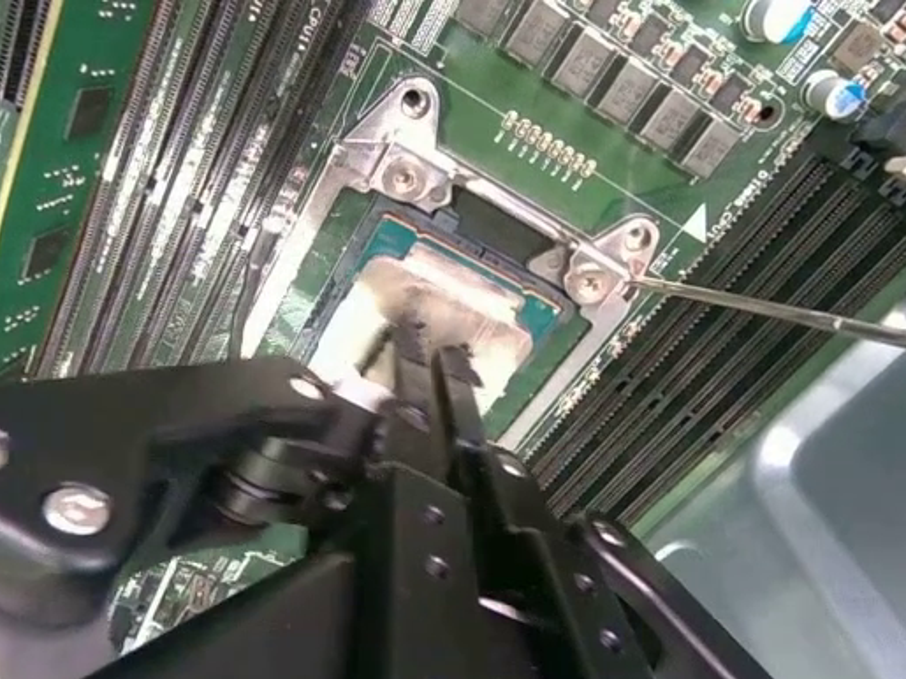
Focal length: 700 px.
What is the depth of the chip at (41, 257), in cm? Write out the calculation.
Physical size: about 1.1 cm
Edges: (31, 277), (58, 229)
Apparent size = sqrt((58 - 31)^2 + (277 - 229)^2) = 55 px
Distance from the camera = focal length * physical size / apparent size = 700 * 1.1 / 55 = 14.0 cm
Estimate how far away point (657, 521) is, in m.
0.195
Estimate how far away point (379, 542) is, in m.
0.084
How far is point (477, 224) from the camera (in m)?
0.149
